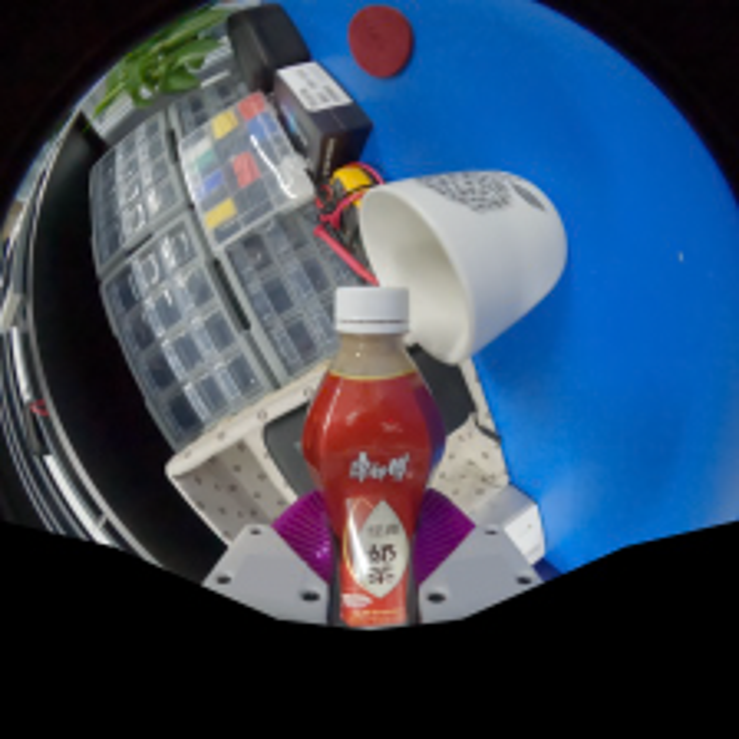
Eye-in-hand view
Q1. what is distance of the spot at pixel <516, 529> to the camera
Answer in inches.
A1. 11.3 in.

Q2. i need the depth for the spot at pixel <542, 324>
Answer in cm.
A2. It's about 16.9 cm away.

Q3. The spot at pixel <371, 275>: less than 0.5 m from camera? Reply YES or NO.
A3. YES

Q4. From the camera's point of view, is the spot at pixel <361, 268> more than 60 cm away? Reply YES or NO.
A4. NO

